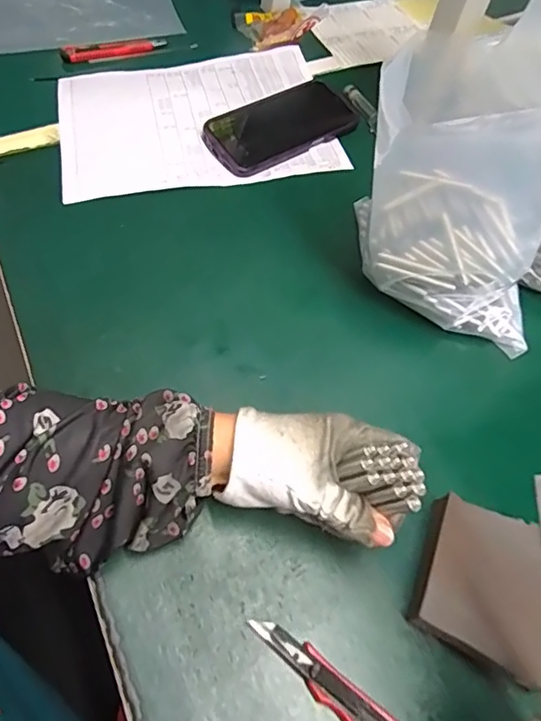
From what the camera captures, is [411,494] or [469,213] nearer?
[411,494]

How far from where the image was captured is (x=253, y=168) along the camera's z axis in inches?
20.72

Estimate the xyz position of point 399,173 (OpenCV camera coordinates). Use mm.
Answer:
(105, -159, 439)

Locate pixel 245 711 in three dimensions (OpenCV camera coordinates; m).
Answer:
(-0.017, 0.181, 0.328)

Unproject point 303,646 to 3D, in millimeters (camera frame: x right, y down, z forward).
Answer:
(14, 154, 342)

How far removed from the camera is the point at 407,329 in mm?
458

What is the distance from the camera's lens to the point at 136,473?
315 mm

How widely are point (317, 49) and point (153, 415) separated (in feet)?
1.809

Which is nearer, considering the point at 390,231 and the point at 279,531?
the point at 279,531

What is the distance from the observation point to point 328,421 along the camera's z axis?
0.337m

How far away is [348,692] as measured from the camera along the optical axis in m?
0.331

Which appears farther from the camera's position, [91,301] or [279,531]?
[91,301]

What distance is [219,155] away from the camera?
0.526 metres

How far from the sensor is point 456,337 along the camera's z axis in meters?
0.466

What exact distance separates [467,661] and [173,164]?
44.8 cm

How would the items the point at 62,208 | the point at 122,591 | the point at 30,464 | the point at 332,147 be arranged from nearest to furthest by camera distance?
the point at 30,464 < the point at 122,591 < the point at 62,208 < the point at 332,147

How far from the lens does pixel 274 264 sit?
1.560ft

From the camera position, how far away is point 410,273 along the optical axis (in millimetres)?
414

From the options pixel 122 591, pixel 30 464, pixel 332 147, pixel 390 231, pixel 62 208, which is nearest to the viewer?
pixel 30 464

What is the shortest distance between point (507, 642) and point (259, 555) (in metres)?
0.137

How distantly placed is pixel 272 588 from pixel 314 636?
3.3 centimetres

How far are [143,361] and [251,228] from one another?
0.167 metres

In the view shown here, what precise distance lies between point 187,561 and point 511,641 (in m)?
0.180
